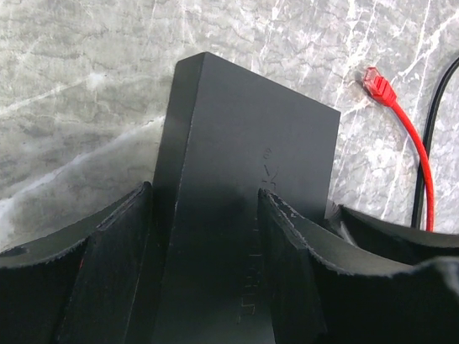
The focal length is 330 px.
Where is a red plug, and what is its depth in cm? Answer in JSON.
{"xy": [377, 86], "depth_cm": 23.8}
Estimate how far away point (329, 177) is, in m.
0.188
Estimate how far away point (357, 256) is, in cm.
7.5
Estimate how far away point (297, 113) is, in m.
0.171
